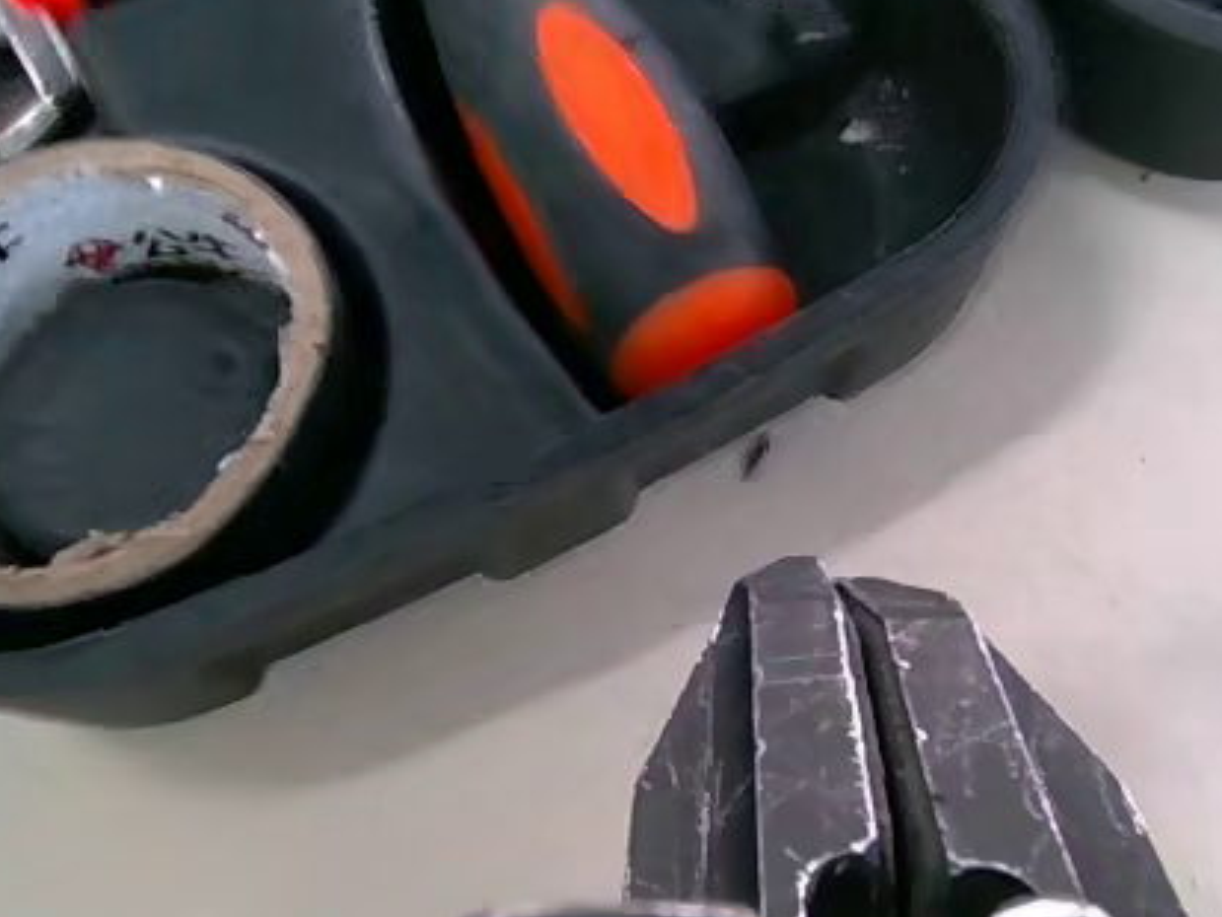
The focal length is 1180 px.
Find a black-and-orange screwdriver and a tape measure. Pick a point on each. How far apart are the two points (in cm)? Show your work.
Black-and-orange screwdriver: pixel (611, 170), depth ≈ 12.4 cm
Tape measure: pixel (78, 214), depth ≈ 12.7 cm
Offset across the image ≈ 5.8 cm
Depth offset = 12.7 − 12.4 = 0.3 cm
Distance = √(offset across the image² + depth offset²) = √(5.8² + 0.3²) = 5.8 cm
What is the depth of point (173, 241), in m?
0.13
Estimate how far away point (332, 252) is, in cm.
12.6
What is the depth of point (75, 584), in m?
0.11
